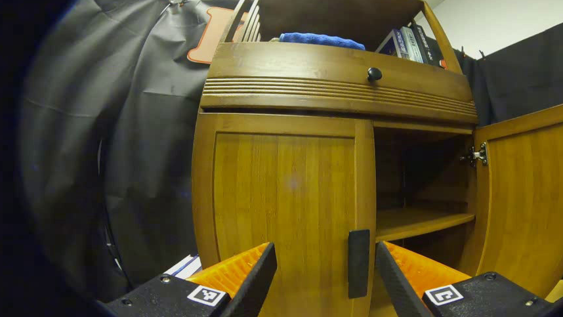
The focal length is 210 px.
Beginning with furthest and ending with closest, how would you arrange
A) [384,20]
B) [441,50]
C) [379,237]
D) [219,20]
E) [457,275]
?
[219,20]
[384,20]
[441,50]
[379,237]
[457,275]

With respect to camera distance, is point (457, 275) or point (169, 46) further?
point (169, 46)

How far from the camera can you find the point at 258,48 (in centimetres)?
31.6

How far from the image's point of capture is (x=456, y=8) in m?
0.810

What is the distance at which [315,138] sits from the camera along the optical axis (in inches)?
11.41

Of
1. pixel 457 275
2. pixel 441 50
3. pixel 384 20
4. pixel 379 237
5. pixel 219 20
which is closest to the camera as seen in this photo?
pixel 457 275

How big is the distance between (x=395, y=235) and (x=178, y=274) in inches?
15.06

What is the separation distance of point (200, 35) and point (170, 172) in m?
0.565

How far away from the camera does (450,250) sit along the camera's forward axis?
0.348 metres

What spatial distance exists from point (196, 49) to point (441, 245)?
1.045 metres

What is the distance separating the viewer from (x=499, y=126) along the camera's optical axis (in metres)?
0.229

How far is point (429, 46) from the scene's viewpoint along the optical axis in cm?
41.7

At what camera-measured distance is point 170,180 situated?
0.577 m

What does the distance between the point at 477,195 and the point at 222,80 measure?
0.543 m

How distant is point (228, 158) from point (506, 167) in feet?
1.574

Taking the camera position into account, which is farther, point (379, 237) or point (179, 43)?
point (179, 43)

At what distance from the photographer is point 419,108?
0.977 feet

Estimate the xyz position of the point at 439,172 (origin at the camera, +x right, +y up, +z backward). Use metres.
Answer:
(0.410, -0.048, -0.438)

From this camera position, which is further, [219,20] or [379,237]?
[219,20]

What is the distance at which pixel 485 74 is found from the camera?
58.3 cm

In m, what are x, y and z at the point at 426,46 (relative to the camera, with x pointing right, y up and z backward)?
(0.401, 0.373, -0.419)

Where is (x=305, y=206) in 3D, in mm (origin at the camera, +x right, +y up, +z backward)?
(31, -75, -279)

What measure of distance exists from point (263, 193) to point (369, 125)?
0.194 meters
